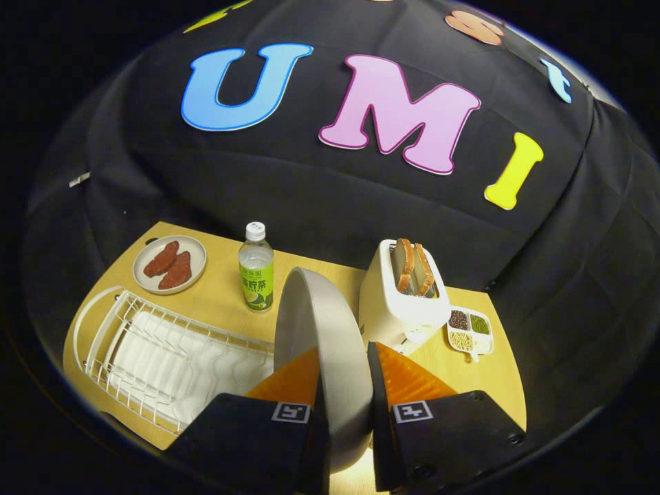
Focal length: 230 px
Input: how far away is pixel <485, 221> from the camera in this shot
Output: Close to 581 millimeters.
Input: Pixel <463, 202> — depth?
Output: Around 539 millimeters.
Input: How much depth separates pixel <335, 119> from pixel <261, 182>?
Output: My estimate is 104 millimeters.
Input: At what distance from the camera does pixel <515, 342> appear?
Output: 636 millimeters or so.
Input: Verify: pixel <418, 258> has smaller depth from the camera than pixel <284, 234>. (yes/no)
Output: Yes.
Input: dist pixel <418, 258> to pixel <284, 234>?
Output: That's roughly 374 millimeters.
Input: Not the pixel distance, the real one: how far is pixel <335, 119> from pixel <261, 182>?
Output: Roughly 243 millimeters in a straight line.
